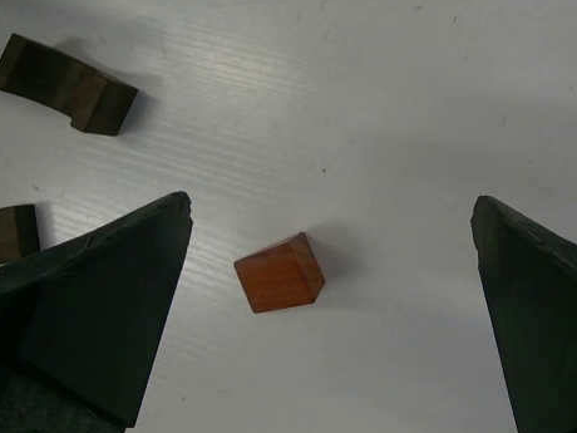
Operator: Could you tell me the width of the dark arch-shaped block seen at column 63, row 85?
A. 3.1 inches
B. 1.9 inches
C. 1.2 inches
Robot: C. 1.2 inches
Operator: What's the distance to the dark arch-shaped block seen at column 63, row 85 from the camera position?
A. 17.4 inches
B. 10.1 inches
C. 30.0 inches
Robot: B. 10.1 inches
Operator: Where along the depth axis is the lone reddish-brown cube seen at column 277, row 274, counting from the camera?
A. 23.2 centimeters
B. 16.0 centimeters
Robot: A. 23.2 centimeters
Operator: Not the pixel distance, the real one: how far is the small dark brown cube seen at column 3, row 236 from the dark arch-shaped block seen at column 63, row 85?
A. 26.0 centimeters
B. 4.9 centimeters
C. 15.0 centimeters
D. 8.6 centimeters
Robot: D. 8.6 centimeters
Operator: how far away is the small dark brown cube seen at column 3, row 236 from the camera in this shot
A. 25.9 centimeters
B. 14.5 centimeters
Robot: A. 25.9 centimeters
